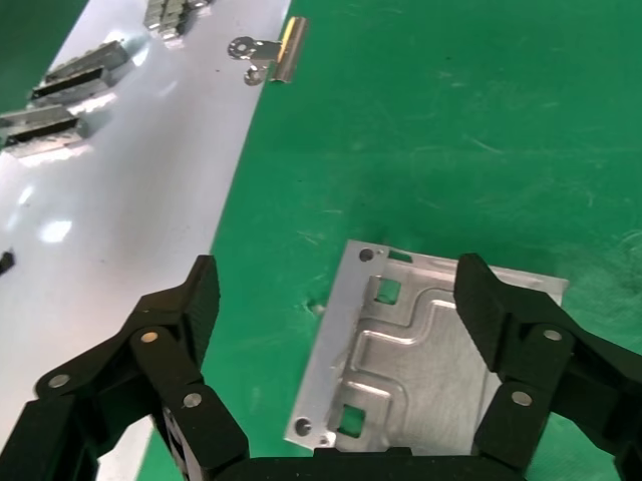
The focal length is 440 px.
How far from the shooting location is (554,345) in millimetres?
107

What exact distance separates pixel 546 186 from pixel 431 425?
150mm

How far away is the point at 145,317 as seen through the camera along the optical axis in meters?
0.121

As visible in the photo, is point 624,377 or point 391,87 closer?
point 624,377

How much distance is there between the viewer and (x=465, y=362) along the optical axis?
22.3cm

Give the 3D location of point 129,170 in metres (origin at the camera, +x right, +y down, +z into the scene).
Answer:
(-0.228, -0.083, 0.511)

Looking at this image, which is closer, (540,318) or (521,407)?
(521,407)

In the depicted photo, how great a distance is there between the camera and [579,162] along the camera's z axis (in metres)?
0.259

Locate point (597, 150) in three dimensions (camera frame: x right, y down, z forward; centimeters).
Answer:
(16.1, -5.3, 26.0)

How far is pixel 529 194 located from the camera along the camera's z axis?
10.15 inches

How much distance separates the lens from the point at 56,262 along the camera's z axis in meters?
0.473

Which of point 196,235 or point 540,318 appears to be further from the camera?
point 196,235

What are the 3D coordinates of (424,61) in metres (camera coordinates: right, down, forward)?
(0.076, -0.132, 0.325)

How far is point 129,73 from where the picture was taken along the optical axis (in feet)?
1.986

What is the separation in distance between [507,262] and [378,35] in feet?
0.698

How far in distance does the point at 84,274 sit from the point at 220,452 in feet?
1.448

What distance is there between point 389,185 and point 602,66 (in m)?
0.156

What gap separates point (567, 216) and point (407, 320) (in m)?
0.106

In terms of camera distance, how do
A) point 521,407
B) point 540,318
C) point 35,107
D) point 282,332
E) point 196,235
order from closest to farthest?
point 521,407 → point 540,318 → point 282,332 → point 196,235 → point 35,107

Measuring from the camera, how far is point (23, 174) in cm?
56.1

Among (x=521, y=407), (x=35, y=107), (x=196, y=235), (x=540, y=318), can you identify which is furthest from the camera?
(x=35, y=107)

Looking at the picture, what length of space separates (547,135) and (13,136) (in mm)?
645

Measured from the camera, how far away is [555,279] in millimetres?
228
